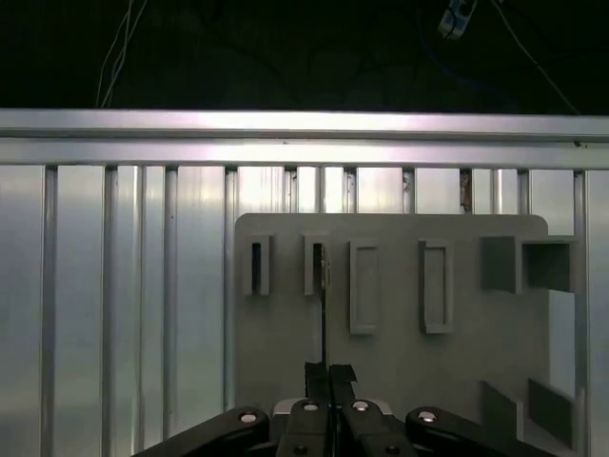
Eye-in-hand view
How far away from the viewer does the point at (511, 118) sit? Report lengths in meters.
0.257 m
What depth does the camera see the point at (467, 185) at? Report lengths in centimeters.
25.8 cm
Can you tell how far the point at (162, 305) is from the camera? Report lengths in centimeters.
24.9 cm
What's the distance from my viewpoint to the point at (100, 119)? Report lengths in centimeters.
24.9 cm
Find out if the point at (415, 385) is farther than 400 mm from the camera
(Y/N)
N
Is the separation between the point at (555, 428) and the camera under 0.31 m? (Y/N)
Y
